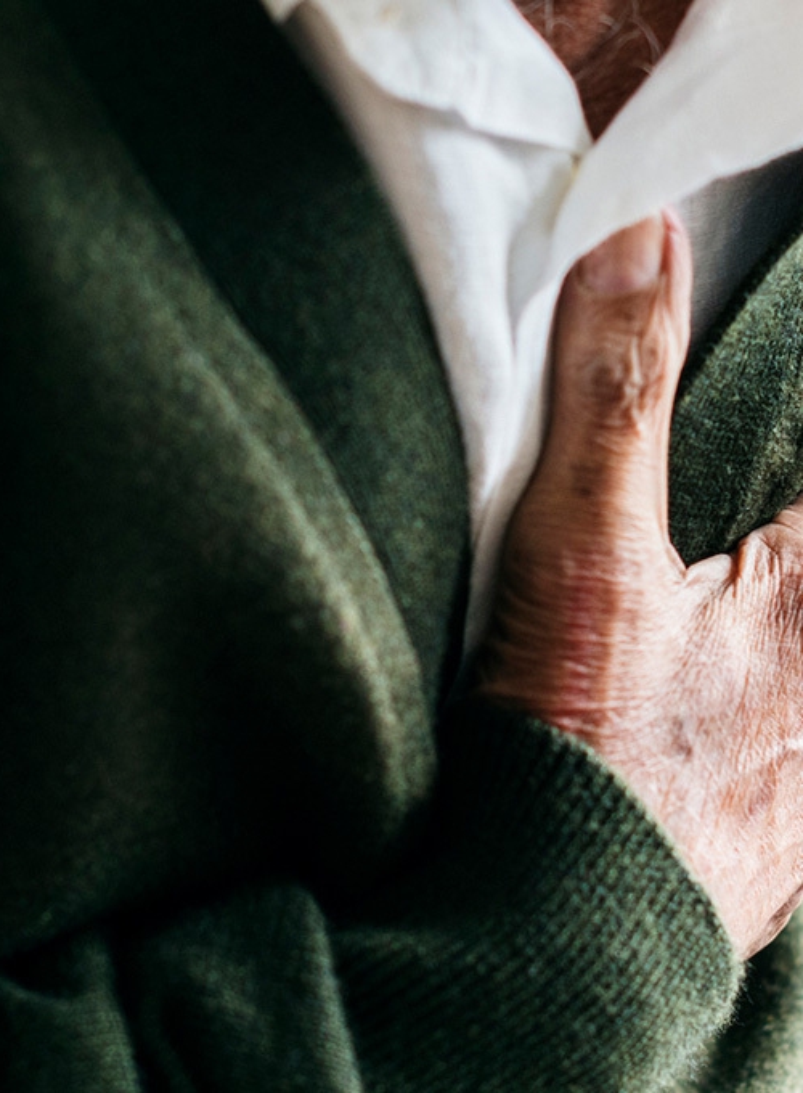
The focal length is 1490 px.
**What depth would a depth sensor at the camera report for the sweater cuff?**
Approximately 28.5 cm.

